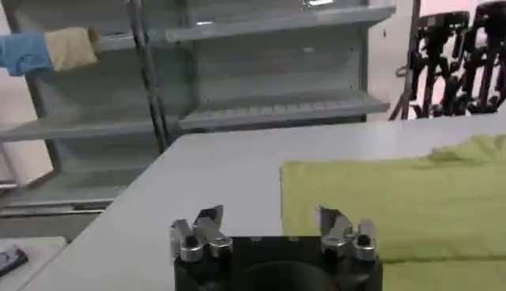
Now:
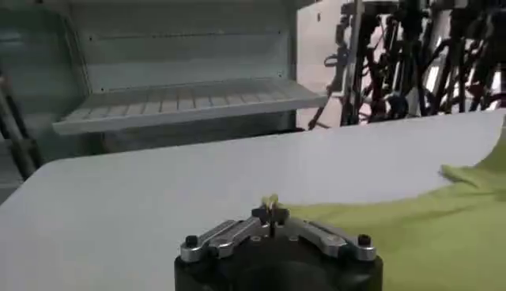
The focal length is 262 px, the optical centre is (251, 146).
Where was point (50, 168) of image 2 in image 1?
[182, 141]
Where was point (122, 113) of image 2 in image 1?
[221, 115]
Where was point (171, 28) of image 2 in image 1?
[259, 52]
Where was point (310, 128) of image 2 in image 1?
hidden
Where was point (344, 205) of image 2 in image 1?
[348, 158]
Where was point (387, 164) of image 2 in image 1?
[397, 142]
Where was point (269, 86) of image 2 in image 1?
[338, 96]
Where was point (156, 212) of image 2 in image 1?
[238, 156]
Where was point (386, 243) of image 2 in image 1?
[363, 174]
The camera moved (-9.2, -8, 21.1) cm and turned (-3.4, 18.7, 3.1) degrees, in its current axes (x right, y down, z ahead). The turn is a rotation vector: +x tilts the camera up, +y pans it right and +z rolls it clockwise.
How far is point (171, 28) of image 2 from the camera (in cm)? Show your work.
Match in image 1: (259, 52)
Lens distortion: small
Without the rotation = (259, 52) rotated by (3.4, -18.7, -3.1) degrees = (164, 31)
Disparity in x = 164 − 171 = -7 px, too small to triangulate
Estimated depth ≈ 104.6 cm
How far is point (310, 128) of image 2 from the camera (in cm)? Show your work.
Match in image 1: hidden, so can't triangulate
Estimated depth ≈ 141.9 cm
